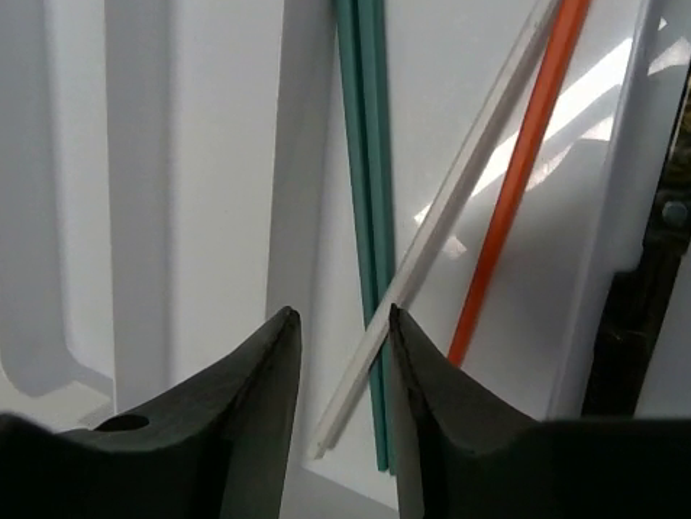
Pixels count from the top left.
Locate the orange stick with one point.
column 535, row 135

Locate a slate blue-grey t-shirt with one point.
I can't tell, because I don't see any slate blue-grey t-shirt.

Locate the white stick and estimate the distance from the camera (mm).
column 484, row 142, 184 millimetres

